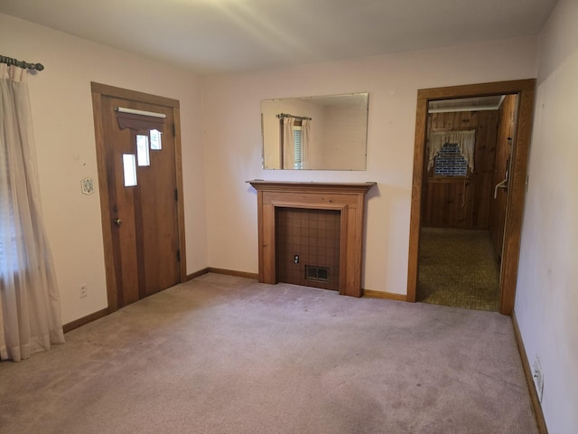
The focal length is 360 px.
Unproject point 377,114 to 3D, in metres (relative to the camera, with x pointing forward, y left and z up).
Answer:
(3.53, -0.86, 1.00)

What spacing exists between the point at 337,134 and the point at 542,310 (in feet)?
7.68

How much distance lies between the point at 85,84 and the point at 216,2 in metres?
1.45

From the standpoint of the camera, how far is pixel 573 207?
1644 millimetres

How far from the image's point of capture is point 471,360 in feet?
8.31

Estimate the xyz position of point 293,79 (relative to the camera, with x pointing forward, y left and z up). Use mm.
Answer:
(3830, -43, 1458)

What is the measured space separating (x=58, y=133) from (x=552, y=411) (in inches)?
141

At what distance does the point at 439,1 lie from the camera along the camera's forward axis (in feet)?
7.43

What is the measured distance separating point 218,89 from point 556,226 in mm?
3538

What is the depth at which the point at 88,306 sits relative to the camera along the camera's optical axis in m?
3.15

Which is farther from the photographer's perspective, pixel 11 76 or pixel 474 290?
pixel 474 290

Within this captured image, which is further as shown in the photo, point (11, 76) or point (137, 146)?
point (137, 146)

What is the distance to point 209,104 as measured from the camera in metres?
4.25

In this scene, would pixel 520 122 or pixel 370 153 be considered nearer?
pixel 520 122

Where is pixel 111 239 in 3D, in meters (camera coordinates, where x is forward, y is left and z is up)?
(3.30, 1.62, -0.20)

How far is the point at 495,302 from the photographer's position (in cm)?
358

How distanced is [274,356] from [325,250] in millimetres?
1587

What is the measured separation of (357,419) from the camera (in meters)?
1.95

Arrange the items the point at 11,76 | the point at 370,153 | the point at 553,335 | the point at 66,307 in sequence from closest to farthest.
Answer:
the point at 553,335
the point at 11,76
the point at 66,307
the point at 370,153

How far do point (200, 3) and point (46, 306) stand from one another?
2.38 m

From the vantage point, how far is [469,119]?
23.3ft

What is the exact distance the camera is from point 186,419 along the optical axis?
196 cm

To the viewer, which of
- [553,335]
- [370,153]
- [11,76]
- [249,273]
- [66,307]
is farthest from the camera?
[249,273]
